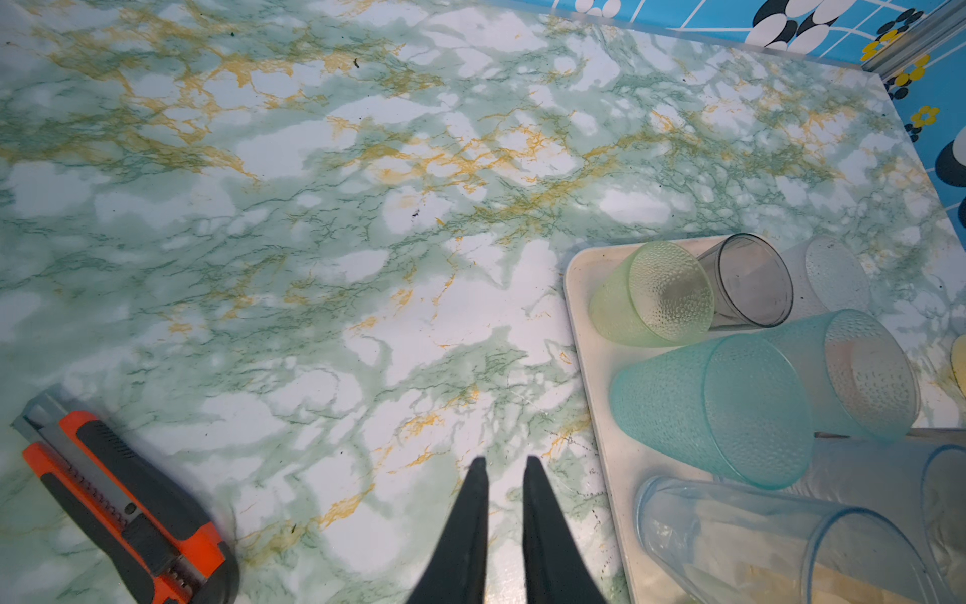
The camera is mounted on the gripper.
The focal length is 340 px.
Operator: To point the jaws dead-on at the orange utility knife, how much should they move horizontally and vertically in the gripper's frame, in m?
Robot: Left: 0.20 meters; down: 0.11 meters.
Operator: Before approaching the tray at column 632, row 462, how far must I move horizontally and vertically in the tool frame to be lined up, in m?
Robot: Right: 0.11 meters; down: 0.17 meters.
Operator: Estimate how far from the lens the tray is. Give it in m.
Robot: 0.28 meters.
